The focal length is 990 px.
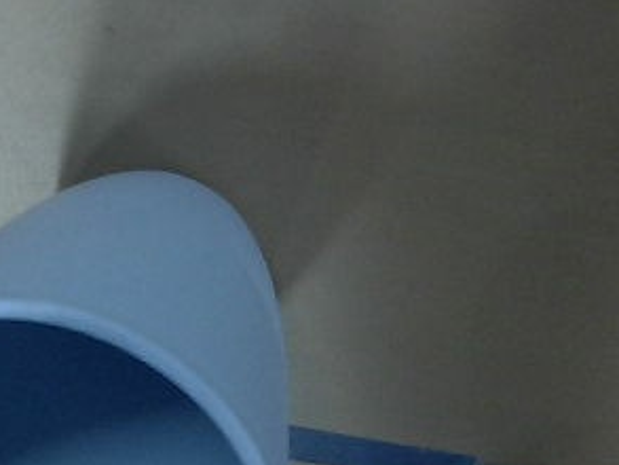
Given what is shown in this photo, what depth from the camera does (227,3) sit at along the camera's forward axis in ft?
0.757

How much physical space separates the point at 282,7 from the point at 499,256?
82 millimetres

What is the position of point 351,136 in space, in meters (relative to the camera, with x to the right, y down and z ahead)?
(0.010, -0.024, 0.242)

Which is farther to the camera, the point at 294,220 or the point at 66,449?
the point at 294,220

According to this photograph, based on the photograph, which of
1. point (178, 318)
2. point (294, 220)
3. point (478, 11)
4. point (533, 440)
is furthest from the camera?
point (533, 440)

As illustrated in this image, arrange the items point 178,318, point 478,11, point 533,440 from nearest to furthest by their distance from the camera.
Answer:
point 178,318, point 478,11, point 533,440

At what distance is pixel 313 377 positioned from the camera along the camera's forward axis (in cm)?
26.7

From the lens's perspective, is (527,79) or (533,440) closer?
(527,79)

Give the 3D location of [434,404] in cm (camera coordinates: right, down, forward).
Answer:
(3.3, 4.6, 26.9)

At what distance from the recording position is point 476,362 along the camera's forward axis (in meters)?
0.263

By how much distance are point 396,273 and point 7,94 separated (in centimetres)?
10.8

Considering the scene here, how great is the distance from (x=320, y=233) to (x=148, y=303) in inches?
3.68

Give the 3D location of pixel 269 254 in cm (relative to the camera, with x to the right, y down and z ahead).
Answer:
(-1.0, 0.6, 25.5)

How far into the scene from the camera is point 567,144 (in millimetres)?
240

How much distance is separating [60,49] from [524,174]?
117 mm

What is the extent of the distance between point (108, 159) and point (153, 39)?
34 millimetres

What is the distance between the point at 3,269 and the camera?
0.546 feet

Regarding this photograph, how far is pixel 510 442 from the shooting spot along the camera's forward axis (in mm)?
272

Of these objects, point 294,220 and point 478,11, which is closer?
point 478,11

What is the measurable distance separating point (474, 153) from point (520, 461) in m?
0.089

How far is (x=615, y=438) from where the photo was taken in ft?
0.885

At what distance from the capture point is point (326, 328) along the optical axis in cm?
26.2

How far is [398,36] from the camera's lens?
23.2 centimetres
